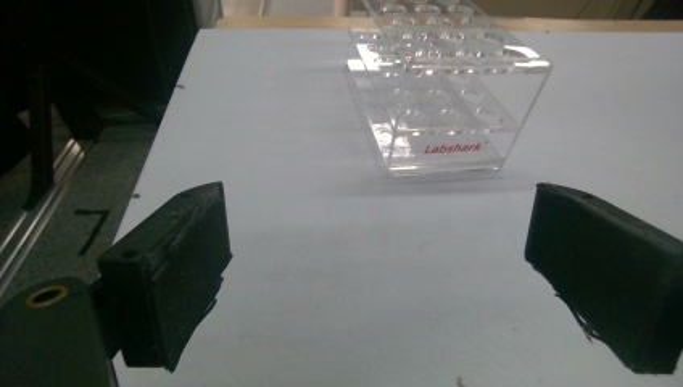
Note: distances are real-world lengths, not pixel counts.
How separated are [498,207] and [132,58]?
136.3 centimetres

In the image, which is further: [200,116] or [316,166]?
[200,116]

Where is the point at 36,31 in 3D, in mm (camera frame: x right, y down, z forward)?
(-838, -446, 957)

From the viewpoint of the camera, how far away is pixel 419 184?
0.708 ft

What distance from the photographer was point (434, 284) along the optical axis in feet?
0.547

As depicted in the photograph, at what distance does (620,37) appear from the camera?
419 mm

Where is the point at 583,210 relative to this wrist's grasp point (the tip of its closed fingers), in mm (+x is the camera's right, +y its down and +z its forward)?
(46, -4, -34)

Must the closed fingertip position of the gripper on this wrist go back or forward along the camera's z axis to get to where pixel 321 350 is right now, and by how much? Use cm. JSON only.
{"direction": "forward", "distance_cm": 2.8}

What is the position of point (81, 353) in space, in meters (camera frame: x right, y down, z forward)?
(-0.036, 0.022, 0.048)

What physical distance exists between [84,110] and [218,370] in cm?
139.0

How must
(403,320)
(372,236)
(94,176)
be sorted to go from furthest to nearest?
1. (94,176)
2. (372,236)
3. (403,320)

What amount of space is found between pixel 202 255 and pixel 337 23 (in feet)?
1.479

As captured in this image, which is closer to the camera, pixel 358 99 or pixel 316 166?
pixel 316 166

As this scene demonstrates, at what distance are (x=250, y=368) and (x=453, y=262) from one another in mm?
106

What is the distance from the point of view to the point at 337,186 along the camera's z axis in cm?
21.1

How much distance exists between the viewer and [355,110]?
27.1cm

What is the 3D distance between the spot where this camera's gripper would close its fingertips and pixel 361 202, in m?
0.088

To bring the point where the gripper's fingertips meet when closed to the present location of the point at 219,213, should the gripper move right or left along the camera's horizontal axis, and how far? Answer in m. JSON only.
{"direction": "left", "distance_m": 0.040}

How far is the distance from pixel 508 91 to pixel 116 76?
141.7cm

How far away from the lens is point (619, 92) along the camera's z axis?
1.051 feet

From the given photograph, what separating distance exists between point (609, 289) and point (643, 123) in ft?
0.965

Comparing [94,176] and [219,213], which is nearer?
[219,213]

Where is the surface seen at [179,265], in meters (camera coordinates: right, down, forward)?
(-0.032, 0.014, 0.069)

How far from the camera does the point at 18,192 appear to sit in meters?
1.048

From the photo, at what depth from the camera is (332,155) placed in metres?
0.230

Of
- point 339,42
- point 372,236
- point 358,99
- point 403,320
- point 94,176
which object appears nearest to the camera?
point 403,320

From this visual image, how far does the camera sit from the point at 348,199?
0.203 meters
